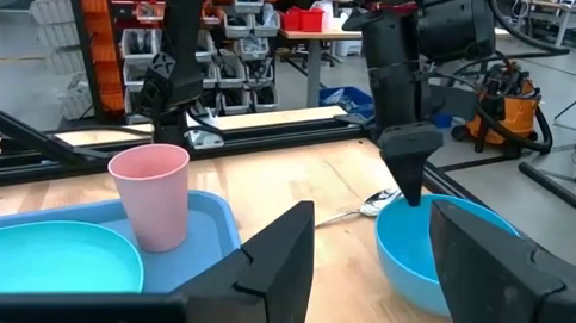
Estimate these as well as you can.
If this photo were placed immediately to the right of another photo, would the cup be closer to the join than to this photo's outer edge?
yes
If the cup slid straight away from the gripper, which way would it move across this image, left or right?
left
